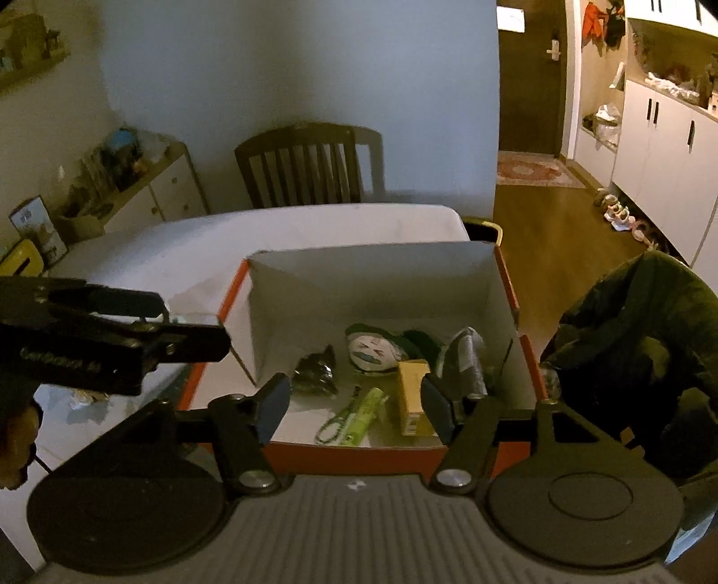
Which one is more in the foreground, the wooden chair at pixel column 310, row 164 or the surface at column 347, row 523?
surface at column 347, row 523
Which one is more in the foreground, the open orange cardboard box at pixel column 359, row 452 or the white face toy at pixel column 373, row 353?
open orange cardboard box
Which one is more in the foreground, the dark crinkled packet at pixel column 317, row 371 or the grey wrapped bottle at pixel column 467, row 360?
grey wrapped bottle
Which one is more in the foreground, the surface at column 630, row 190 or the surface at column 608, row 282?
surface at column 608, row 282
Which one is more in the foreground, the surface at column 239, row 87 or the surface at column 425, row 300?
surface at column 425, row 300
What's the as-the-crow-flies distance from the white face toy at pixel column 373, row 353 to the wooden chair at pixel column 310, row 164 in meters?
1.003
